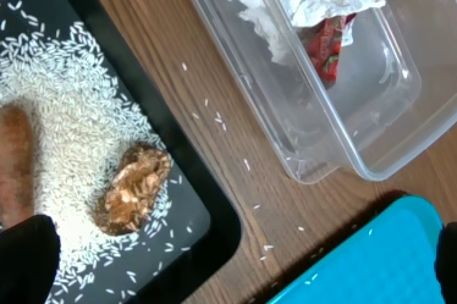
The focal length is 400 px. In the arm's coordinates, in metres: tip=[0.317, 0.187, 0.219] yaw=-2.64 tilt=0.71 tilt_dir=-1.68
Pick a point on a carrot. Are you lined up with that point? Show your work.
Carrot: pixel (7, 131)
Where the gripper would land if lowered straight down: (116, 170)
Error right in the image ≈ -0.068 m
Error up in the image ≈ 0.026 m
Image right, in the arm's axes = (cos(yaw), sin(yaw)) = (cos(-2.64), sin(-2.64)) = (-0.877, -0.481)
Image up, in the arm's axes = (-sin(yaw), cos(yaw)) = (0.481, -0.877)
Move = error right × image right + error up × image up = -0.068 × (-0.877, -0.481) + 0.026 × (0.481, -0.877) = (0.072, 0.010) m
New position = tip + move = (0.317, 0.187) + (0.072, 0.010) = (0.389, 0.197) m
Distance to move = √(0.072² + 0.010²) = 0.073 m
Lined up (within 0.02 m)? 0.073 ≥ 0.02, so no
